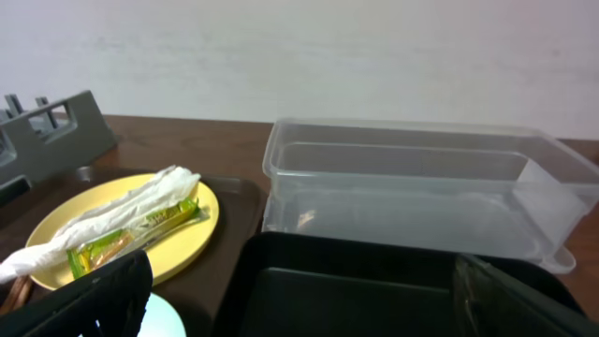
My fingers vs the yellow plate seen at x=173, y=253: how far apart, left to right in centimetres? Round it.
=> left 13 cm
How far must the end effector move forward until its tips are level with the yellow plate in centimetres? Round it.
=> 17 cm
